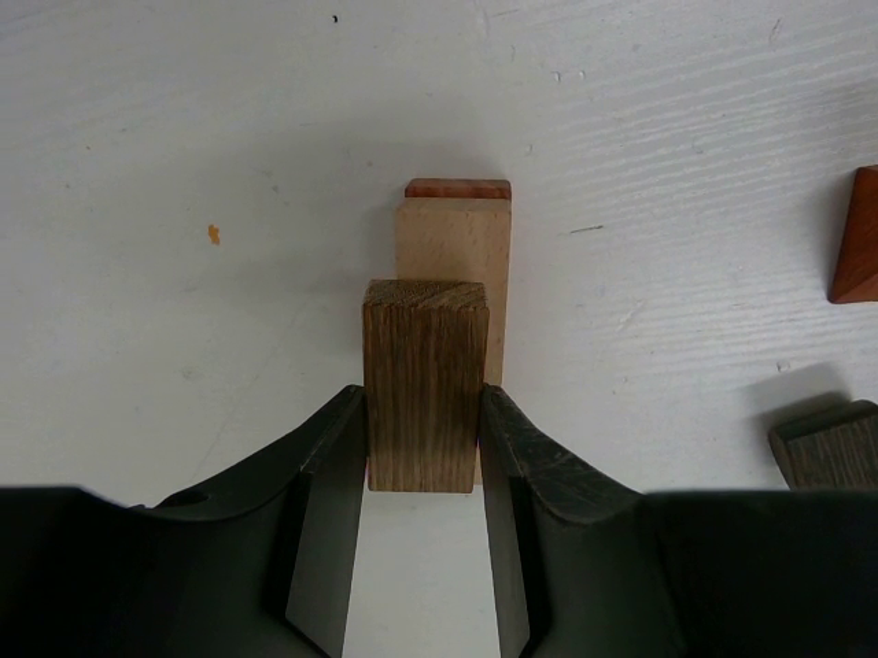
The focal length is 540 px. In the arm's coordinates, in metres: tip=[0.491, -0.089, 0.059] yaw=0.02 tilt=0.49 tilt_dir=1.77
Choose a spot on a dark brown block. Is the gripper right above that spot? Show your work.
Dark brown block: at (425, 328)
Spot straight below the gripper: (421, 394)
Offset right in the image ≈ 0.003 m
Offset up in the image ≈ 0.025 m
Image right, in the arm's axes = (cos(yaw), sin(yaw)) = (cos(0.02), sin(0.02)) = (1.000, 0.020)
Image up, in the arm's axes = (-sin(yaw), cos(yaw)) = (-0.020, 1.000)
Move = offset right * image right + offset up * image up = 0.003 * (1.000, 0.020) + 0.025 * (-0.020, 1.000) = (0.003, 0.025) m
New position = tip + move = (0.491, -0.089) + (0.003, 0.025) = (0.494, -0.064) m
Distance to move = sqrt(0.003^2 + 0.025^2) = 0.025 m
Lined up (within 0.02 m)? 0.025 >= 0.02, so no
